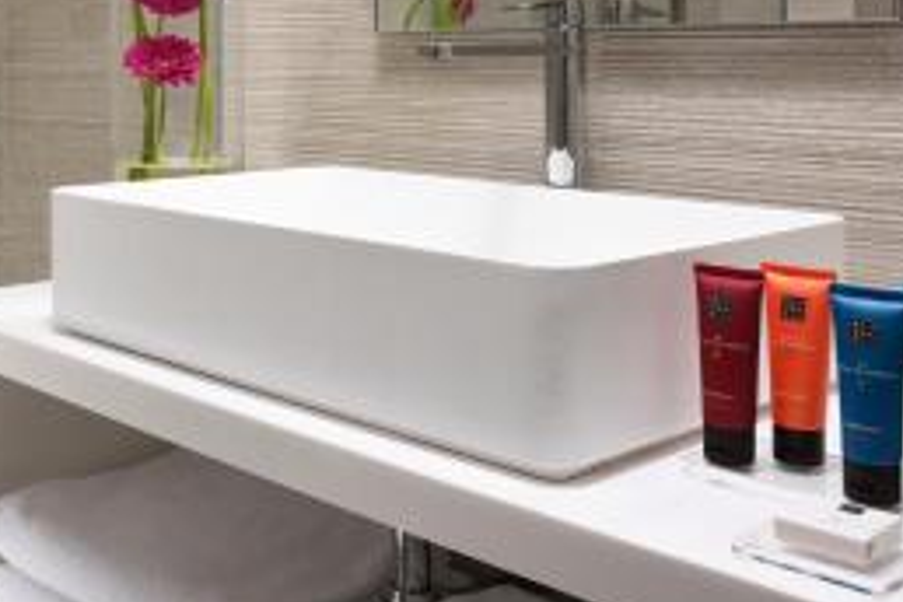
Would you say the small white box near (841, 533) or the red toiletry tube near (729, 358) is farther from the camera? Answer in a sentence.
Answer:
In terms of distance to the camera, between the small white box near (841, 533) and the red toiletry tube near (729, 358) the larger belongs to the red toiletry tube.
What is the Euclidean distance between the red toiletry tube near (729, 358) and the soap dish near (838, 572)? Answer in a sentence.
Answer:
Going straight from the red toiletry tube near (729, 358) to the soap dish near (838, 572) covers 19.6 cm.
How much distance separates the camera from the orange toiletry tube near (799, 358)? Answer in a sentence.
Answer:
The image puts the orange toiletry tube near (799, 358) at a depth of 112.0 cm.
